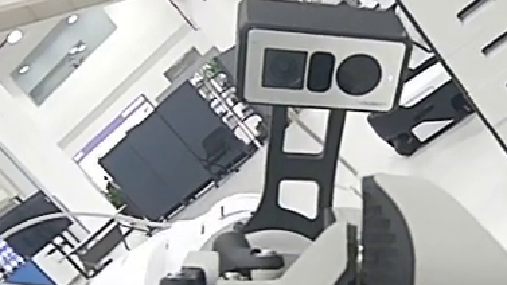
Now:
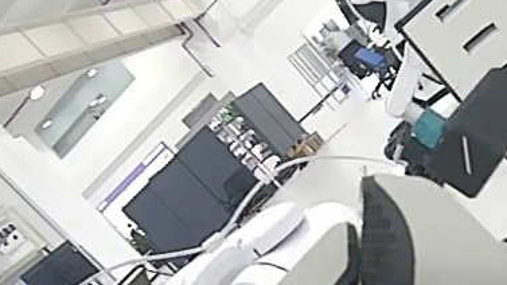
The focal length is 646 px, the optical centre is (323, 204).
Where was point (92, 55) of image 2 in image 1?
[72, 1]
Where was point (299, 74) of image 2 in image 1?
hidden
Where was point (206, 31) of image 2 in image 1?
out of view
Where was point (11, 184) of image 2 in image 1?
out of view
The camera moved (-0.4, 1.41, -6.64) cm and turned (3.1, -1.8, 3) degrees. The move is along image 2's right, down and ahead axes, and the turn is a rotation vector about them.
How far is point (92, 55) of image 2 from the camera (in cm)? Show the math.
In image 1: (72, 1)
Lens distortion: small
With the camera's turn undone = (72, 1) rotated by (-3.1, 1.8, -3) degrees = (89, 53)
Shift in x = 89 - 92 = -3 px, too small to triangulate
Depth by eye ≈ 566.8 cm
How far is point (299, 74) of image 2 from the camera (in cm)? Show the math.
In image 1: hidden, so can't triangulate
Depth by eye ≈ 532.4 cm
